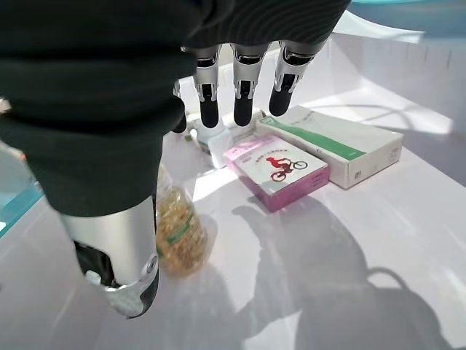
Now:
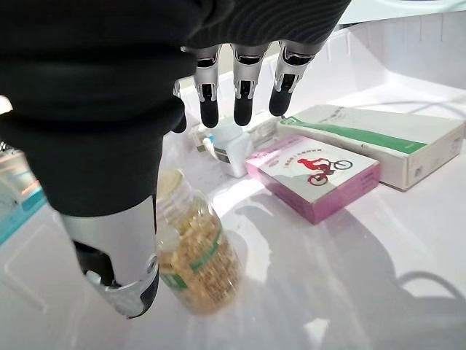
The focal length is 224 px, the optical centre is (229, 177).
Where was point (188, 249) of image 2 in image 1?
[165, 227]
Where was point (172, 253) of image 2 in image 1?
hidden
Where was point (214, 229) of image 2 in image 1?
[187, 212]
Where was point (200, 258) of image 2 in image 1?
[175, 234]
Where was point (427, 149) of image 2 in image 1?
[365, 157]
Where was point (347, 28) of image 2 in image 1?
[328, 34]
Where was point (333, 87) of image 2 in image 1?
[312, 89]
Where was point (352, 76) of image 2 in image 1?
[329, 80]
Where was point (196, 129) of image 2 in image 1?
hidden
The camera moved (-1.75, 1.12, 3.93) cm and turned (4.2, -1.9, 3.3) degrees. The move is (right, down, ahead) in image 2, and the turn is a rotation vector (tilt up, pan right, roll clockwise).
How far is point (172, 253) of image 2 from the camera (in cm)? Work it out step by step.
Match in image 1: hidden, so can't triangulate
Depth: about 14.7 cm
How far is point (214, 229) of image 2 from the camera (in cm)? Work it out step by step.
Match in image 1: (187, 212)
Lens distortion: small
Without the rotation = (187, 212) rotated by (-4.2, 1.9, -3.3) degrees = (197, 231)
Shift in x = 197 - 214 = -17 px
Pixels from centre = 197 - 229 = -32 px
Depth = (focal length * move right - pixels from centre * move ahead) / shift = (224 * (-1.75) - (-32) * 3.93) / (-17) = (-392 - (-125.76)) / (-17) = -266.24 / (-17) = 15.7 cm
